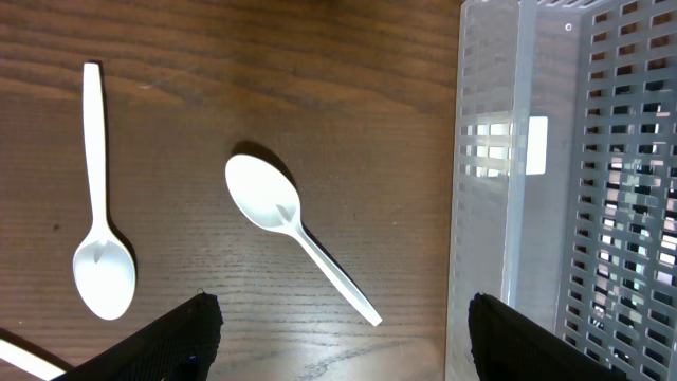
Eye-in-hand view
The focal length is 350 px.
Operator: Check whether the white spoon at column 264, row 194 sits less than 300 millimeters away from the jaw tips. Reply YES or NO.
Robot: YES.
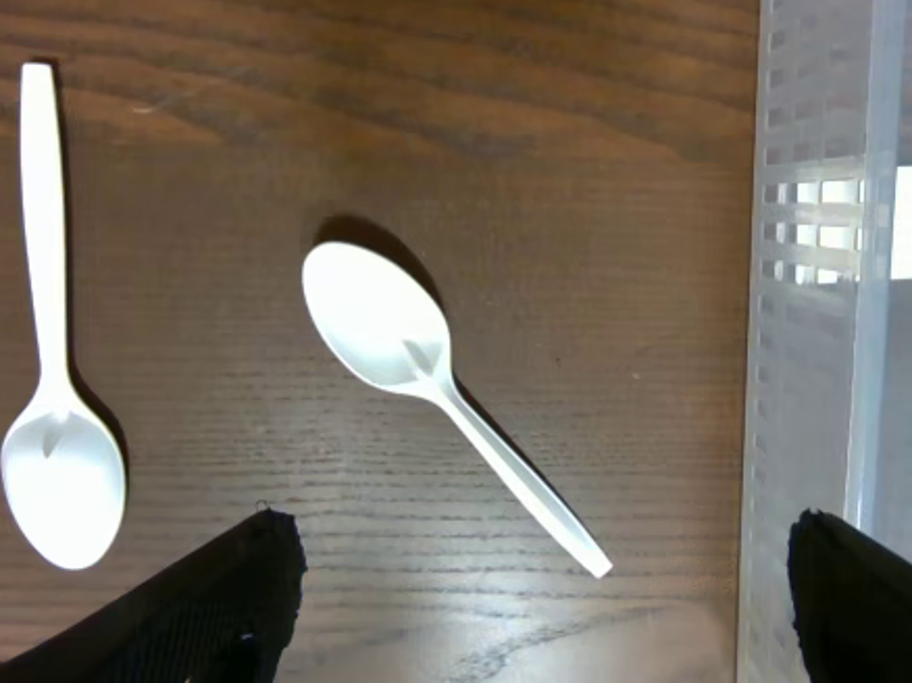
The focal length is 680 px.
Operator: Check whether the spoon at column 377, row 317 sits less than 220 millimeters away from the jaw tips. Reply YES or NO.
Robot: YES.
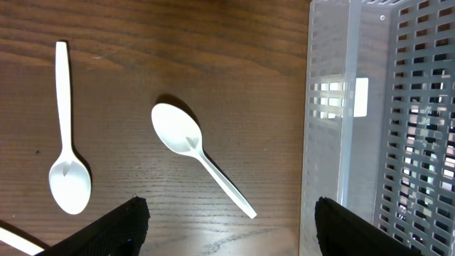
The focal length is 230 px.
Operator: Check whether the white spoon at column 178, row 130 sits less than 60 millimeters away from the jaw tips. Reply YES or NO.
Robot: NO.
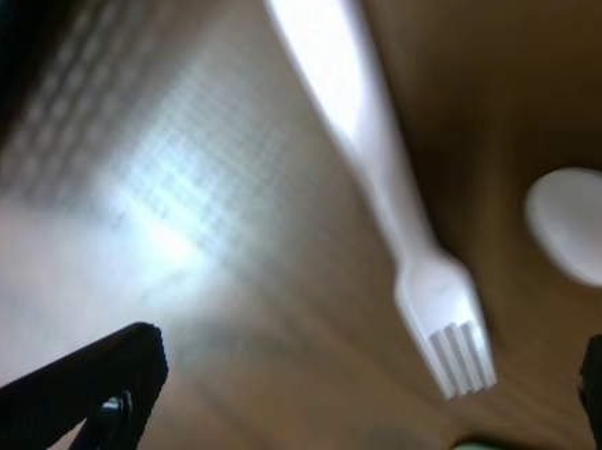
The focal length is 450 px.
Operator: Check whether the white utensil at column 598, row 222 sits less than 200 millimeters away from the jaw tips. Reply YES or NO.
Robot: YES.
